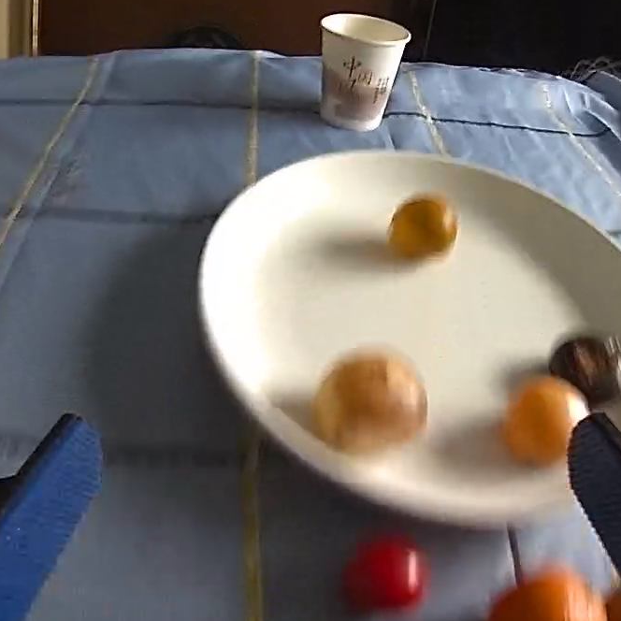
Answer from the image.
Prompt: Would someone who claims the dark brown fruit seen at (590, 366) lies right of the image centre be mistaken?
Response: No.

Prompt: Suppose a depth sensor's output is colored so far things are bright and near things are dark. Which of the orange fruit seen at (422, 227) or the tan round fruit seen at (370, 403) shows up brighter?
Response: The orange fruit.

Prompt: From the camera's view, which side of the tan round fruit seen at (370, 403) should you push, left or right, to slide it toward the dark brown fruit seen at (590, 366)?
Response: Left.

